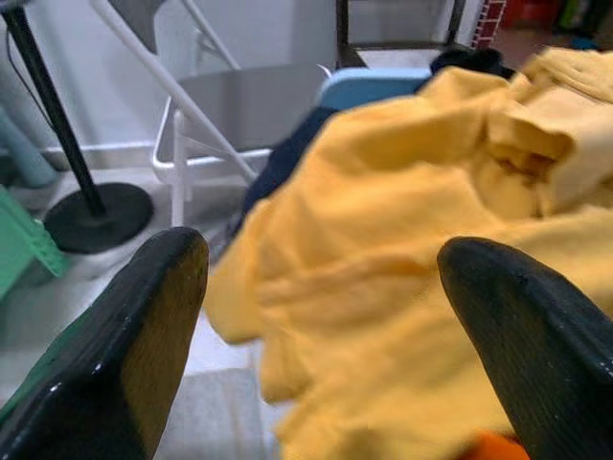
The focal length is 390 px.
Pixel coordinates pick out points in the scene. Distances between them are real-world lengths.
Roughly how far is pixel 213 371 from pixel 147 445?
0.791 metres

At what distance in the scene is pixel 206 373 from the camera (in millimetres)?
798

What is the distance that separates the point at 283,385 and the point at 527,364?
0.119 metres

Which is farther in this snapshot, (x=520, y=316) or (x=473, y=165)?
(x=473, y=165)

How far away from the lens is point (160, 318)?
7.0cm

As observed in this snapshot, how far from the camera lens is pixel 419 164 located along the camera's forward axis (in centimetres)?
19.5

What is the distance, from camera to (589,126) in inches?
6.58

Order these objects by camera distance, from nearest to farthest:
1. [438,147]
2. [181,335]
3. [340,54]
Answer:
[181,335] → [438,147] → [340,54]

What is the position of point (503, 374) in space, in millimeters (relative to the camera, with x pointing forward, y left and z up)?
(78, -39, -29)

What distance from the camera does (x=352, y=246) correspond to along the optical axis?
0.528ft

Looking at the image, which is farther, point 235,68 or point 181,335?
point 235,68

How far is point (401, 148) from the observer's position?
0.633 feet

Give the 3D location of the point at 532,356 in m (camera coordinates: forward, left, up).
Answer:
(0.069, -0.040, -0.022)

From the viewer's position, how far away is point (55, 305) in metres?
0.945

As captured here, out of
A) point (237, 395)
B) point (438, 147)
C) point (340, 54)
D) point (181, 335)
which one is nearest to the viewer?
point (181, 335)

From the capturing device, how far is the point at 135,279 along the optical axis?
7.1 centimetres

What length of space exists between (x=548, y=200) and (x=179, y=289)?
162mm

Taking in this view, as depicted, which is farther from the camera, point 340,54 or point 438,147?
point 340,54

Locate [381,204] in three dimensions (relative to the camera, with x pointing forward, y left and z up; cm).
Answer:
(16.8, -3.2, 1.1)

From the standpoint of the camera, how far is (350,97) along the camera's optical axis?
1.215 feet

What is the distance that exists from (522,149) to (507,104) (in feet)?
0.113

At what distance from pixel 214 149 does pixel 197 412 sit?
49.6cm

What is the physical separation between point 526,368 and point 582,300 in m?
0.016
